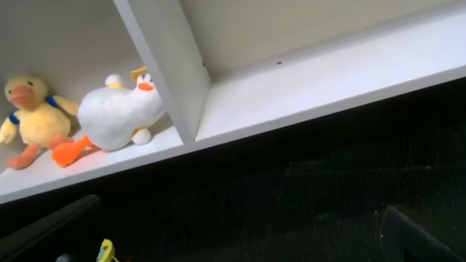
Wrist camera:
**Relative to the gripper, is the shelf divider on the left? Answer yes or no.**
yes

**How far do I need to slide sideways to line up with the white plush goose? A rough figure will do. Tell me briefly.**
Probably 16 centimetres left.

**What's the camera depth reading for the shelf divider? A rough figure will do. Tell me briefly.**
Depth: 28 centimetres.

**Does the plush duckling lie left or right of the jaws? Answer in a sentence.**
It's left for the plush duckling.

